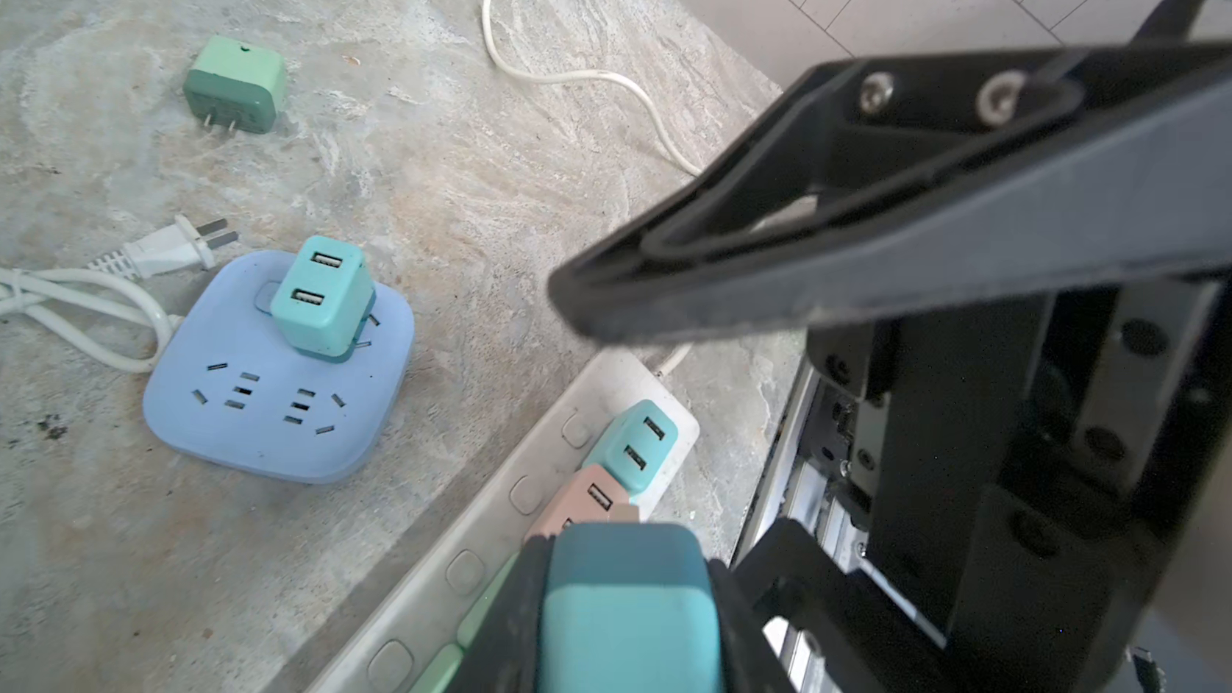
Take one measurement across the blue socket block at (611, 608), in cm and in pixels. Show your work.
Real size ≈ 2.6 cm
Edges: (542, 608), (715, 608)
Apparent size = 715 - 542 = 173 px
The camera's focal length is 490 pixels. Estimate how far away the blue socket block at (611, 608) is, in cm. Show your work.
Distance = focal length * real size / apparent size = 490 * 2.6 / 173 = 7.4 cm
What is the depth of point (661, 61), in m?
0.502
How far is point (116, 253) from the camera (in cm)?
24.3
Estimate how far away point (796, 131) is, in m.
0.091
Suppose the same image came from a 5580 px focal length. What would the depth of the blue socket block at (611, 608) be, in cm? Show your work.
Distance = focal length * real size / apparent size = 5580 * 2.6 / 173 = 83.9 cm
